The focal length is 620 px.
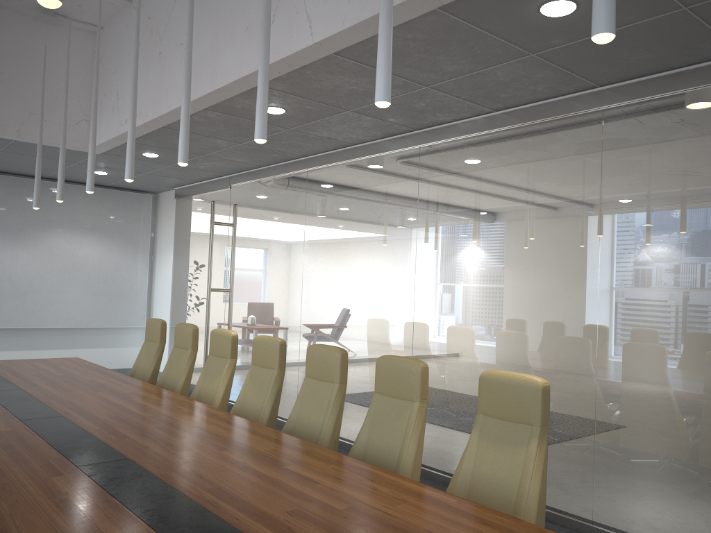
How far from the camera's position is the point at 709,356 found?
4.19 m

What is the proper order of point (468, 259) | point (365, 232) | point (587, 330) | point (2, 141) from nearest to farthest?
point (587, 330) → point (468, 259) → point (365, 232) → point (2, 141)

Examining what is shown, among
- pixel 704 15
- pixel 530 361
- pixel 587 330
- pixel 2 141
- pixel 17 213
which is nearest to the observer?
pixel 704 15

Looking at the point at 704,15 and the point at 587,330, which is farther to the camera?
the point at 587,330

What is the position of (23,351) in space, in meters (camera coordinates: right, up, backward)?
(-5.55, -1.42, -10.30)

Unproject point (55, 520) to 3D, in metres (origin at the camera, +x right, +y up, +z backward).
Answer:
(-1.15, -0.98, -2.37)

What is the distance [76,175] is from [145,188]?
1.32 metres

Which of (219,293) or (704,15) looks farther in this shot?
(219,293)

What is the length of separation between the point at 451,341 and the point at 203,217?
220 inches

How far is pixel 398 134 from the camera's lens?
21.5 ft

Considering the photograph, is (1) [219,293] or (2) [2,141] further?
(1) [219,293]

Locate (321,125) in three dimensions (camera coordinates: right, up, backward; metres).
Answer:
(-0.35, 1.45, -6.33)

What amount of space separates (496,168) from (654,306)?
1.88 meters

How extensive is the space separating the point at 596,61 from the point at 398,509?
11.0 ft

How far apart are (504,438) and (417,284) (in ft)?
10.0

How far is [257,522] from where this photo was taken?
2.43 meters

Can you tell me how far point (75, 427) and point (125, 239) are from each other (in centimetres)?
786

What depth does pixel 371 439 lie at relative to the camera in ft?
13.1

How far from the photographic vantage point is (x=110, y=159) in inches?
339

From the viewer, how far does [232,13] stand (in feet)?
16.7

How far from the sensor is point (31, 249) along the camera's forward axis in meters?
10.2

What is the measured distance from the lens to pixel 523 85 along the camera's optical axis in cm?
488

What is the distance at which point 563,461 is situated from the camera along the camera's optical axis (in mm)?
4969
